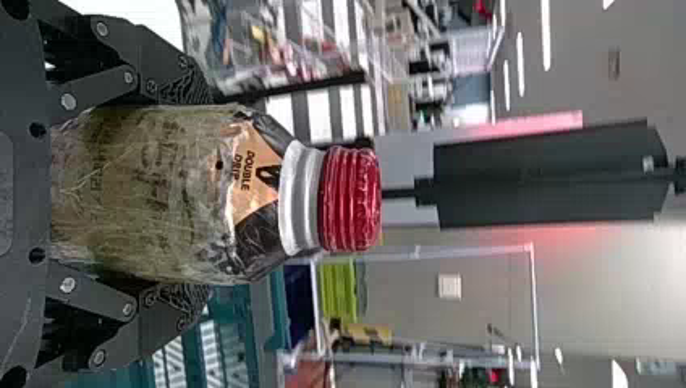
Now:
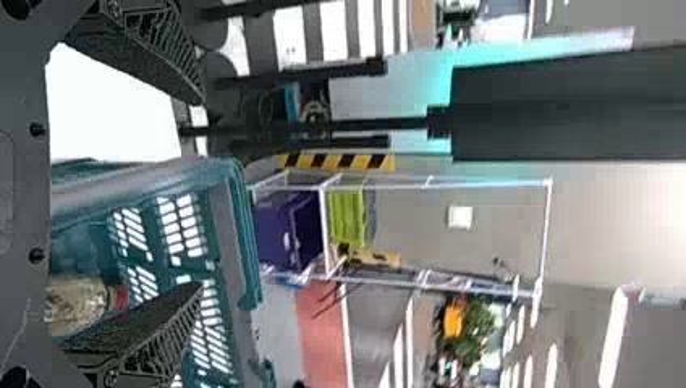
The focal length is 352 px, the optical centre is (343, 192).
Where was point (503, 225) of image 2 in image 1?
[493, 293]
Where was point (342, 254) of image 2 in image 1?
[333, 330]
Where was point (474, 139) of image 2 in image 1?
[458, 207]
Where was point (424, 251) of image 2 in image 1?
[418, 323]
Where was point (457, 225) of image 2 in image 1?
[448, 295]
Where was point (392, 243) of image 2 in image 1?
[384, 315]
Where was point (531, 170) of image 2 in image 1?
[513, 237]
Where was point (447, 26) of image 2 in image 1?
[419, 113]
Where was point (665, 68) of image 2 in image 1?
[613, 142]
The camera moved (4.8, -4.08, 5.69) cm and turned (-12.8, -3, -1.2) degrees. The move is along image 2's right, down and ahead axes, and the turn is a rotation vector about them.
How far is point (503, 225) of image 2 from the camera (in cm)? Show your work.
In image 1: (493, 293)
Lens distortion: small
Without the rotation = (493, 293) rotated by (12.8, 3, 1.2) degrees = (508, 216)
Shift in y = 216 - 225 = -9 px, too small to triangulate
Depth by eye ≈ 194.0 cm
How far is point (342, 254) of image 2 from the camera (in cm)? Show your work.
In image 1: (333, 330)
Lens distortion: small
Without the rotation = (333, 330) rotated by (12.8, 3, 1.2) degrees = (350, 245)
Shift in y = 245 - 254 = -9 px, too small to triangulate
Depth by eye ≈ 209.2 cm
